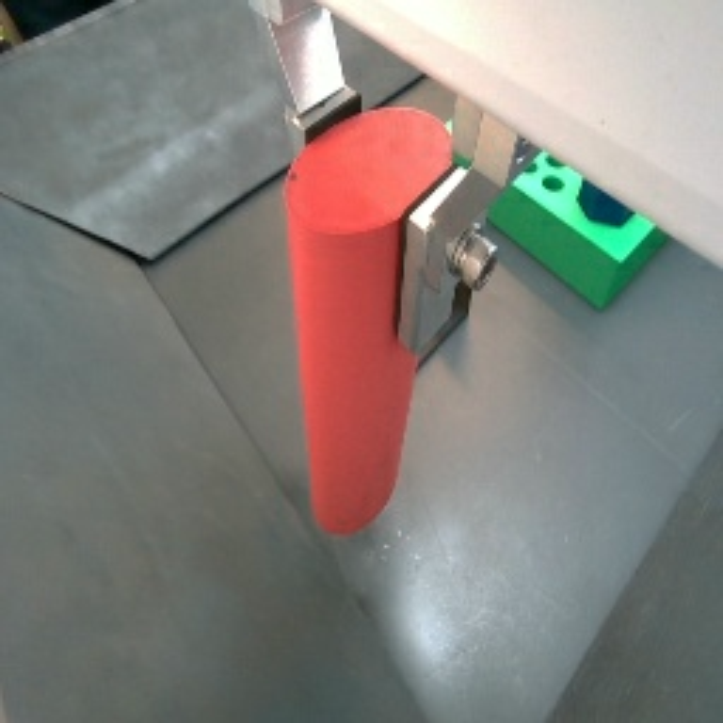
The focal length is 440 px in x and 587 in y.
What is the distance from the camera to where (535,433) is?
37.4 cm

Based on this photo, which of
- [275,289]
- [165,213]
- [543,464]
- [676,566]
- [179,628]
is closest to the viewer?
[179,628]

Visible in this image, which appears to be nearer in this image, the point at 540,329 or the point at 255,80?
the point at 540,329

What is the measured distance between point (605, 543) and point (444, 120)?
0.456m

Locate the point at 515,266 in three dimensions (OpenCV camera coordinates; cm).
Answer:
(17.2, -7.5, 46.6)

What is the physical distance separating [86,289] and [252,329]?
0.512ft

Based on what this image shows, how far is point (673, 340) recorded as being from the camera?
0.407m

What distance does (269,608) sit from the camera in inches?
10.58

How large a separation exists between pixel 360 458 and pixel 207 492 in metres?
0.174

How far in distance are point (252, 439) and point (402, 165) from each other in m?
0.303

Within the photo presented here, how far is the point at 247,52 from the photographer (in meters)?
0.561

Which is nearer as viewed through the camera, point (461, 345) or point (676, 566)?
point (676, 566)

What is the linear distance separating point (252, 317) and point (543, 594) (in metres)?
0.325

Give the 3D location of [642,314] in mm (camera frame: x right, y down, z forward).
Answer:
(280, -34, 423)

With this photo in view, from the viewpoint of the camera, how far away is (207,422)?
14.42 inches

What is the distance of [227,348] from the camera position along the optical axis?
445mm

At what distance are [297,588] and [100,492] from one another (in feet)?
0.429

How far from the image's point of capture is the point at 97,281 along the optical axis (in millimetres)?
430

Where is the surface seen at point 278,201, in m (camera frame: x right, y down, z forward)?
(-0.094, -0.150, 0.551)

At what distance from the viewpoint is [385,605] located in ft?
1.046

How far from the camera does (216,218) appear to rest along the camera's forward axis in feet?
1.784

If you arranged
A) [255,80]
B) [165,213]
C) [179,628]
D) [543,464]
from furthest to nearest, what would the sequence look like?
[255,80]
[165,213]
[543,464]
[179,628]

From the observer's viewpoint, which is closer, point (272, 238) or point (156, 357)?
point (156, 357)
